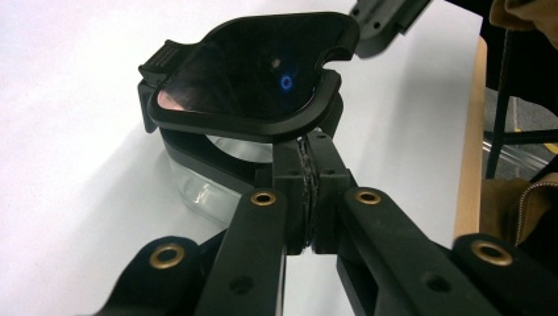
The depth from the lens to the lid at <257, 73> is 116 mm.
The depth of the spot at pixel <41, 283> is 152 mm.
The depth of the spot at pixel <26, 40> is 227 mm.
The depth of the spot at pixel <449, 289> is 46 mm.
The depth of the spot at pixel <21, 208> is 168 mm.
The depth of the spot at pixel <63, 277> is 155 mm.
